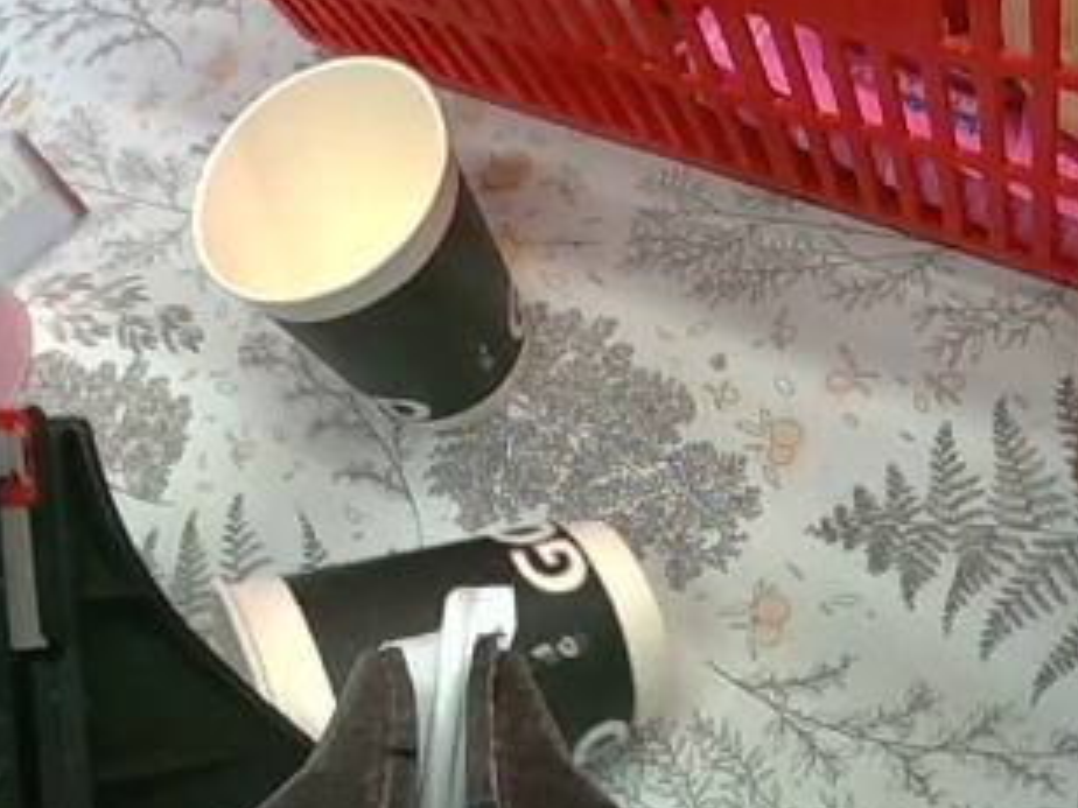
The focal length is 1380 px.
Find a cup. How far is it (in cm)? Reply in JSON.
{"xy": [341, 222], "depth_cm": 44.6}
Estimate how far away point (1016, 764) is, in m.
0.37
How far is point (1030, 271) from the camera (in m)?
0.43
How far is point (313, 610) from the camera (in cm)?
35.1
